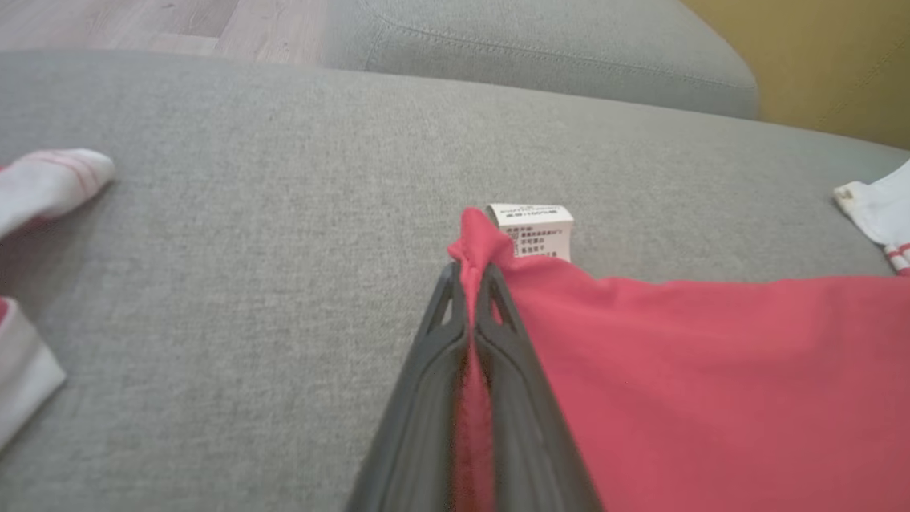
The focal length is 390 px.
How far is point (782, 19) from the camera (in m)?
0.535
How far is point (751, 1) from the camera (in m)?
0.577
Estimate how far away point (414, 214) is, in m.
0.151
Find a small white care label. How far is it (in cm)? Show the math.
Pixel: (535, 229)
Endpoints: (527, 255), (530, 204)
Size in pixels = √((530 - 527)² + (255 - 204)²) = 51 px
Physical size ≈ 1.9 cm
Distance from the camera = focal length · physical size / size in pixels = 390 · 1.9 / 51 = 14.5 cm
